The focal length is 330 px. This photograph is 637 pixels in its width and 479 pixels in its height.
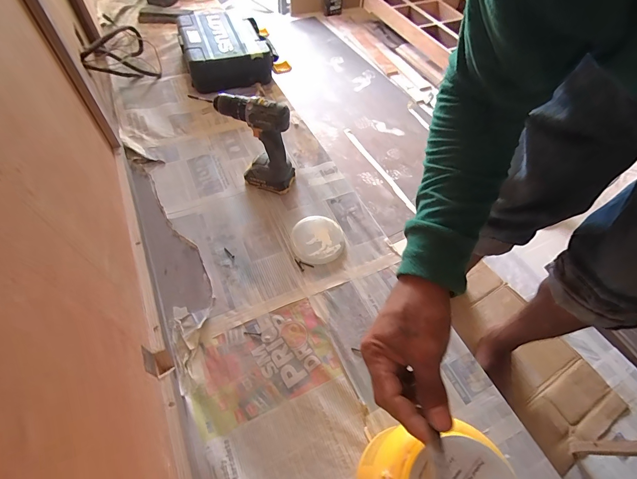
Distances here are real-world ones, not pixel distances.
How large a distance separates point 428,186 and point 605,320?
0.473 metres

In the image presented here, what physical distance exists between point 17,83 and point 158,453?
51.4 cm

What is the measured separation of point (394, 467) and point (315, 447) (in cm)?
21.1

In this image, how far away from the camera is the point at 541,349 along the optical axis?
880 millimetres

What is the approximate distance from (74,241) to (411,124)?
2.072m

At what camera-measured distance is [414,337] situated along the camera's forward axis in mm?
289

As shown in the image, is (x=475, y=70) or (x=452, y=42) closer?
(x=475, y=70)

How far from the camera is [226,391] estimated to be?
54.9cm

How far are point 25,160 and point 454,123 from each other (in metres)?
0.467

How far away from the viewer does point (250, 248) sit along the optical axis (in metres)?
0.708

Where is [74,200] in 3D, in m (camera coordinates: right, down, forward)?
(-0.354, -0.056, 0.471)

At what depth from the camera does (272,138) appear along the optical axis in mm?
714

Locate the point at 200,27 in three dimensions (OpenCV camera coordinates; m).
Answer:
(-0.378, -0.677, 1.040)

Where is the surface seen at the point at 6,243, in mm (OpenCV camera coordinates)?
(-268, 3, 279)

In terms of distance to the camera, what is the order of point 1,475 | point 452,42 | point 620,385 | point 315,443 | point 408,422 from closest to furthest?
1. point 1,475
2. point 408,422
3. point 315,443
4. point 620,385
5. point 452,42

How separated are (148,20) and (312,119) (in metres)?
1.090

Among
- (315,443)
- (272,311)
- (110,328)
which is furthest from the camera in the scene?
(272,311)

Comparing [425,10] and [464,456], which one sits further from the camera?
[425,10]

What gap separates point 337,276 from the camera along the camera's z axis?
68.1cm

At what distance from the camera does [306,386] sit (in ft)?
1.837

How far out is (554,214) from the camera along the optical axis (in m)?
0.535

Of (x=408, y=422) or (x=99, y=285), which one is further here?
(x=99, y=285)

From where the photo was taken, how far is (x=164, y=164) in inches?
32.72
